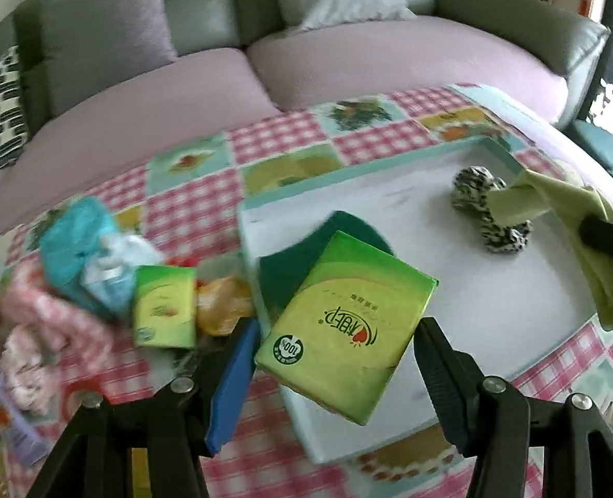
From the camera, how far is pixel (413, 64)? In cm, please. Approximately 52.1 cm
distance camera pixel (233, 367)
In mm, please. Approximately 91 mm
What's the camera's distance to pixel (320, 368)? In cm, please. Approximately 10.3 cm
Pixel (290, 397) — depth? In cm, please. Approximately 18.5 cm
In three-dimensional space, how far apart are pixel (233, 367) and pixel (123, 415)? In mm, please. Approximately 38 mm
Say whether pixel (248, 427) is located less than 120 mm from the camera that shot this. No
